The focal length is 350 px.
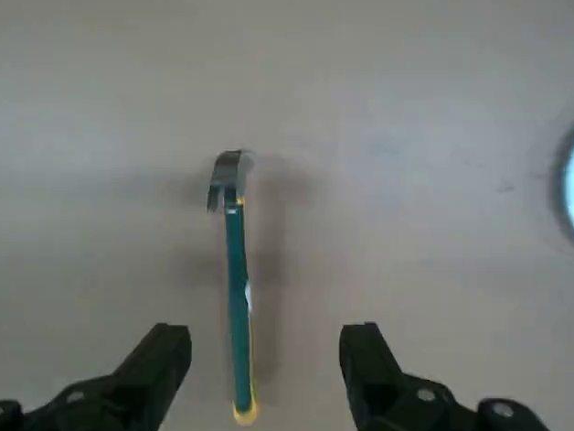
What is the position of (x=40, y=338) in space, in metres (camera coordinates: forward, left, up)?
(0.398, 0.279, -0.139)

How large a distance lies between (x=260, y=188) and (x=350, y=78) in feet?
0.462

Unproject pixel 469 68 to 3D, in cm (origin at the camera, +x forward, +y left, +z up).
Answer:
(34.2, -17.8, 14.4)

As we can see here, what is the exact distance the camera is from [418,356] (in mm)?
378

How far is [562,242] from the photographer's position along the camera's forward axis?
0.357 meters

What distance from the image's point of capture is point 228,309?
382 millimetres

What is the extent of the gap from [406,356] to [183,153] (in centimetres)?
32.0

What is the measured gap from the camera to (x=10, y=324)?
15.68 inches

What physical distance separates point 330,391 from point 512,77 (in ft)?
1.228

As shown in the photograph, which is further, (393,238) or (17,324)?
(17,324)

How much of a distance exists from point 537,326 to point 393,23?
34.5cm

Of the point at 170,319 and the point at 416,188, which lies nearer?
the point at 416,188

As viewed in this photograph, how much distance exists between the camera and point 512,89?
0.343 meters

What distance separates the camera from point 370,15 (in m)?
0.340

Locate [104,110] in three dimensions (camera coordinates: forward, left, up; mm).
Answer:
(363, 188, 108)

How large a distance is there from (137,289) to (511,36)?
0.458 metres

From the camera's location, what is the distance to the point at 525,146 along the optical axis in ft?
1.144

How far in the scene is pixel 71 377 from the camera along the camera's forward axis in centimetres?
40.2

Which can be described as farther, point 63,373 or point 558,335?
point 63,373

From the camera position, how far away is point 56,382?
404mm

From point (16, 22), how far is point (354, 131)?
1.167 feet
